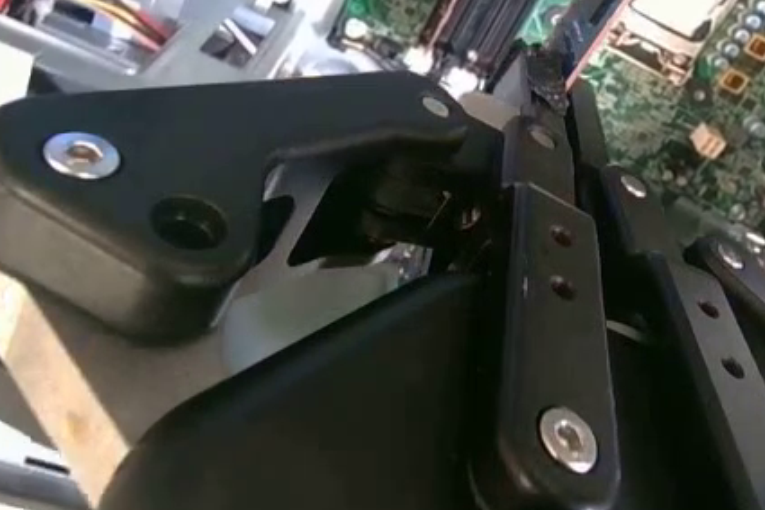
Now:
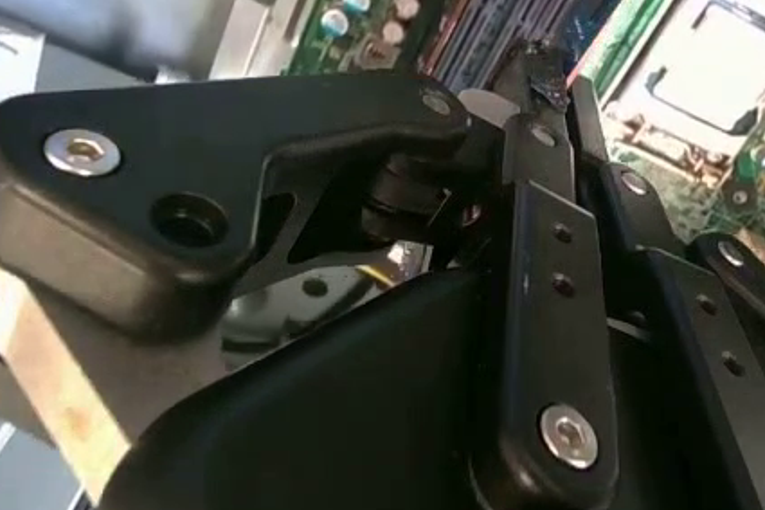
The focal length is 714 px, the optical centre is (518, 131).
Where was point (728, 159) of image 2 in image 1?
[689, 60]
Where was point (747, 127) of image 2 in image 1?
[703, 34]
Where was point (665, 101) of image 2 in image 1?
[640, 13]
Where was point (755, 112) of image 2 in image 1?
[709, 23]
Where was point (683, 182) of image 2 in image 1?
[655, 81]
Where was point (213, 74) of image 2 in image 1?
out of view
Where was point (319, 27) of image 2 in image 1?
out of view
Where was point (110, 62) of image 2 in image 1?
out of view
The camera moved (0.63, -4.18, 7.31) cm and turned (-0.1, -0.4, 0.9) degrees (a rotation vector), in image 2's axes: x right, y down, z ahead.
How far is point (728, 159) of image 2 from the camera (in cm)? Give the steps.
In image 1: (689, 60)
Lens distortion: small
With the camera's turn undone = (689, 60) rotated by (0.1, 0.4, -0.9) degrees = (693, 56)
Shift in y = 56 - 159 = -103 px
Pixels from centre = 56 - 131 = -75 px
Depth = (focal length * move down - pixels from centre * move ahead) / shift = (714 * (-4.18) - (-75) * 7.31) / (-103) = (-2984.52 - (-548.25)) / (-103) = -2436.27 / (-103) = 23.7 cm
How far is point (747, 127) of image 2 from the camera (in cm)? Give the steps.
In image 1: (703, 34)
Lens distortion: small
With the camera's turn undone = (703, 34) rotated by (0.1, 0.4, -0.9) degrees = (707, 30)
Shift in y = 30 - 127 = -97 px
Pixels from centre = 30 - 131 = -101 px
Depth = (focal length * move down - pixels from centre * move ahead) / shift = (714 * (-4.18) - (-101) * 7.31) / (-97) = (-2984.52 - (-738.31)) / (-97) = -2246.21 / (-97) = 23.2 cm
